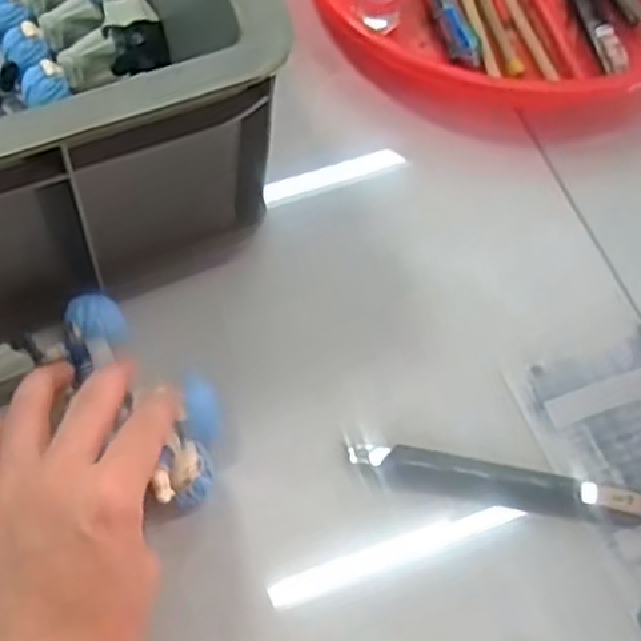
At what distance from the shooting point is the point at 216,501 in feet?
1.220

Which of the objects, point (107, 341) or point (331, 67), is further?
point (331, 67)

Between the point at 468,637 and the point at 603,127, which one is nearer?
the point at 468,637

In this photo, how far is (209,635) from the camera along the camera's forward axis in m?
0.341

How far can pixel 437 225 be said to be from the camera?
46.3 centimetres

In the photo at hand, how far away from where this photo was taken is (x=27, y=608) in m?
0.263

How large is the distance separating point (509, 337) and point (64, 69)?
26.8 cm

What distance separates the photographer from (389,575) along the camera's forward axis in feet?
1.187

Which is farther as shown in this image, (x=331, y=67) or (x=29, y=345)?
(x=331, y=67)

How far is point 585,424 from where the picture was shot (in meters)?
0.412

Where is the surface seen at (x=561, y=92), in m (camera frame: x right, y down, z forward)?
(0.129, -0.119, 0.494)

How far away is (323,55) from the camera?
1.688ft

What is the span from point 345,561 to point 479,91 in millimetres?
279

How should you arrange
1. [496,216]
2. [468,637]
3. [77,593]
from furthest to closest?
[496,216] > [468,637] > [77,593]

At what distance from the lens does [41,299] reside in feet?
1.290

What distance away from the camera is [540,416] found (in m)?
0.412

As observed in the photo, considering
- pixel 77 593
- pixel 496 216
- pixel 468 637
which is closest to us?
pixel 77 593

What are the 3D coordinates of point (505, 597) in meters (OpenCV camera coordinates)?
(0.082, 0.124, 0.366)

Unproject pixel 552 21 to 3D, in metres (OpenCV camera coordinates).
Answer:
(0.130, -0.164, 0.525)

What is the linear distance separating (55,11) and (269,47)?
0.643 ft

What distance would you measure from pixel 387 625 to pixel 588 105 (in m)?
0.305

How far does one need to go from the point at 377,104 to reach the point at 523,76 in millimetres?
82

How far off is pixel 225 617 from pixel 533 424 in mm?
174
